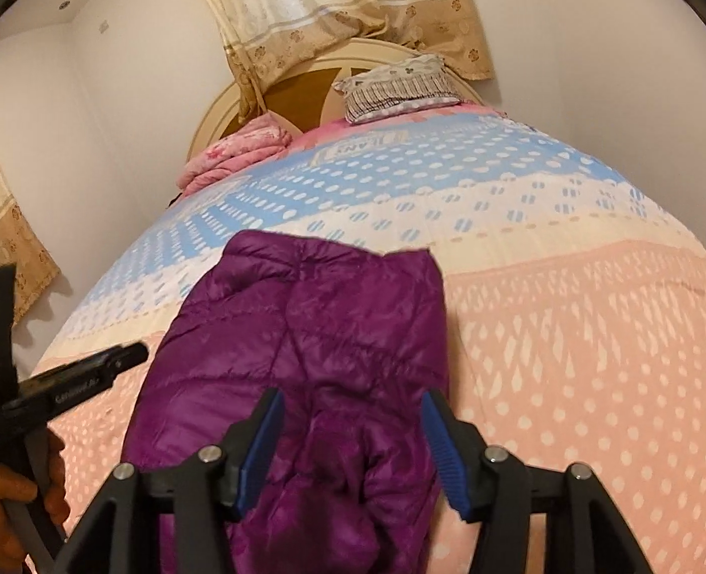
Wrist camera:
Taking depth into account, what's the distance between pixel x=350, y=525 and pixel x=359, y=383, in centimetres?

8 centimetres

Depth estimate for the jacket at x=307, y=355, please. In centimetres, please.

17 centimetres

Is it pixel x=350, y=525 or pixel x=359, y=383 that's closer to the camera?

pixel x=350, y=525

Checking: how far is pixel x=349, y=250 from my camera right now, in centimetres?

25 centimetres

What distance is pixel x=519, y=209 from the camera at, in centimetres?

36 centimetres

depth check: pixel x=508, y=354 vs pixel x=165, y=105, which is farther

pixel x=165, y=105

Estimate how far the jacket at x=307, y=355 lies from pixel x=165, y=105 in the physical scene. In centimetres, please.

217 centimetres

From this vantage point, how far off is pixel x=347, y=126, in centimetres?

129 centimetres

